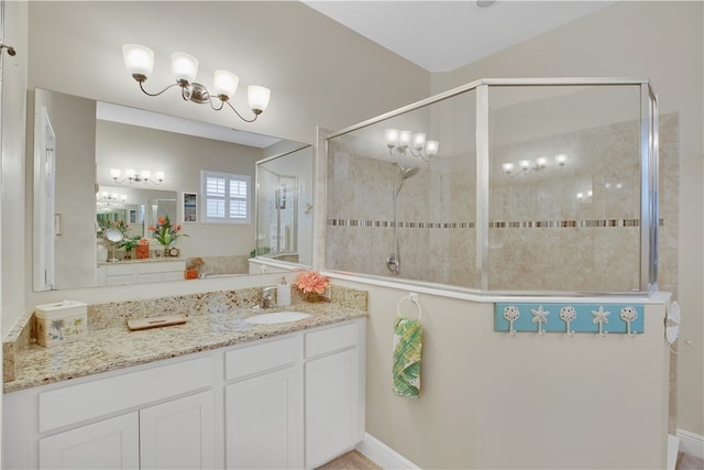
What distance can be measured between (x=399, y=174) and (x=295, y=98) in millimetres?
1054

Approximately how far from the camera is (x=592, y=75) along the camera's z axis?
2.58 metres

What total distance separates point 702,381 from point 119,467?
3.14 m

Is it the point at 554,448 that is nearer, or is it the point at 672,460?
the point at 554,448

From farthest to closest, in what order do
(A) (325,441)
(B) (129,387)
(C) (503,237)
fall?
(C) (503,237) > (A) (325,441) > (B) (129,387)

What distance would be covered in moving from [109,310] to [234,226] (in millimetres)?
806

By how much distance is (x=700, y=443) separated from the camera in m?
2.15

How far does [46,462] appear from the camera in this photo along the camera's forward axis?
1177 millimetres

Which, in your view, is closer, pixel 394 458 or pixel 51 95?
pixel 51 95

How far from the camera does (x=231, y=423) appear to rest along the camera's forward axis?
1.59 meters

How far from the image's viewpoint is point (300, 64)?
8.23 feet

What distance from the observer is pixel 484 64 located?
3.19m

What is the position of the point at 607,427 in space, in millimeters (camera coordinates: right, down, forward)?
(1161, 874, 1590)

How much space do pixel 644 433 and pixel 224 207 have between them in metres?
2.44

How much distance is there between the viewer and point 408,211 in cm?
305

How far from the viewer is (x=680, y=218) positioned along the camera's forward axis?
7.20ft

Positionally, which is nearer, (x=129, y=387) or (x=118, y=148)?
(x=129, y=387)

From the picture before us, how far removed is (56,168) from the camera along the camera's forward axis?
1.64 metres

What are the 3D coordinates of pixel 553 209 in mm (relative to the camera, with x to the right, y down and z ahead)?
(1540, -193, 2672)

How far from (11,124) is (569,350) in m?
2.48

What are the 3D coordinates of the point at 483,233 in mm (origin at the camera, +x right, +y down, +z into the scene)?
(656, -5, 1749)

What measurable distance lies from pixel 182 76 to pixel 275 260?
48.3 inches

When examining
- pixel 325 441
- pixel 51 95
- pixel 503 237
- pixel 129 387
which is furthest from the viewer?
pixel 503 237
